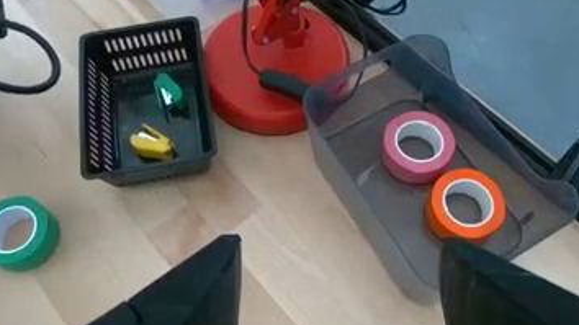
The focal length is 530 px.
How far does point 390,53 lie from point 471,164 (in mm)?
127

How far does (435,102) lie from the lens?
1.651ft

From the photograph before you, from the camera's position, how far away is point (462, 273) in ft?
0.31

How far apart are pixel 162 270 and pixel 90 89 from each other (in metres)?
0.18

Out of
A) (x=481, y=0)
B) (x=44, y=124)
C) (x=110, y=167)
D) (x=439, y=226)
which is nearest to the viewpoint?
(x=439, y=226)

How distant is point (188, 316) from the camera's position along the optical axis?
2.77 inches

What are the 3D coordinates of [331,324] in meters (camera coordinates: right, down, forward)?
(0.034, 0.131, 0.427)

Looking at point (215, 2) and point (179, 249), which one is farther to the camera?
point (215, 2)

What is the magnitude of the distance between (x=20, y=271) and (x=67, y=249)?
4.2cm

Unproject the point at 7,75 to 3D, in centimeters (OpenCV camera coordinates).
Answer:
(-29.3, -9.0, 55.4)

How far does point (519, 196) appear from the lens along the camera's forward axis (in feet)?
1.49

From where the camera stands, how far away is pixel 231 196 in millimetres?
483

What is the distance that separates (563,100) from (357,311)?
1.35m

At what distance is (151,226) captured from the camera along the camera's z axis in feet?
1.55

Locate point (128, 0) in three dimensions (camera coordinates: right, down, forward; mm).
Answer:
(-180, -181, 597)

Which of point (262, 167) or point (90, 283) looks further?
point (262, 167)

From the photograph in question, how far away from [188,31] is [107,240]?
212 millimetres

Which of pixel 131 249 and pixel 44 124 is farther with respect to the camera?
pixel 44 124

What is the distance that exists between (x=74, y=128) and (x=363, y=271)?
0.31m

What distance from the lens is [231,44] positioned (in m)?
0.53

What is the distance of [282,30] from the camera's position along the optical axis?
0.49 m

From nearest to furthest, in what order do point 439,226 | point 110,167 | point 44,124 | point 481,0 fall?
point 439,226 → point 110,167 → point 44,124 → point 481,0

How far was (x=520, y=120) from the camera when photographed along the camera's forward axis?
149.2cm
